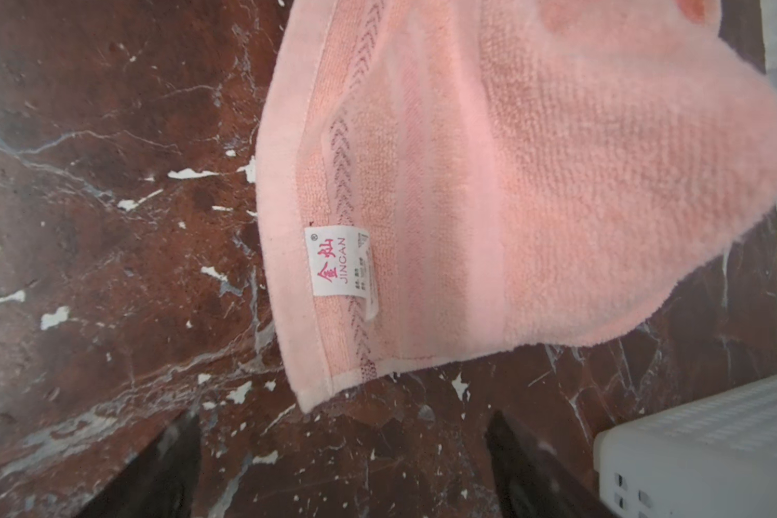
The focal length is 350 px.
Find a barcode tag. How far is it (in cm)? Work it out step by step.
Location: (340, 265)
Edge pixels: (311, 277), (372, 269)
Apparent span = sqrt((372 - 311)**2 + (277 - 269)**2) = 62 px
Physical span ~ 2.5 cm
Depth = focal length * physical span / apparent span = 350 * 2.5 / 62 = 14.1 cm
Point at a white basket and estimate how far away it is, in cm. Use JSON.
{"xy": [735, 464], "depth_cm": 16.2}
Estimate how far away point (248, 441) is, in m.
0.140
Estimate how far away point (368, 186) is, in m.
0.136
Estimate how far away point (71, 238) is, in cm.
11.8
